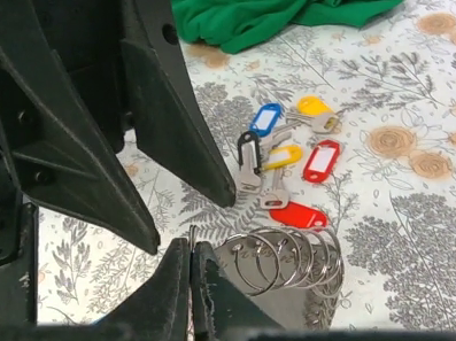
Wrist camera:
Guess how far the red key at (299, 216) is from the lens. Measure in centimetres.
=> Approximately 36.3 cm
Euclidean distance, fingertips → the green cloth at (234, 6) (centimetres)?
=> Approximately 44.6 cm
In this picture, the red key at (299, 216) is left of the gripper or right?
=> Right
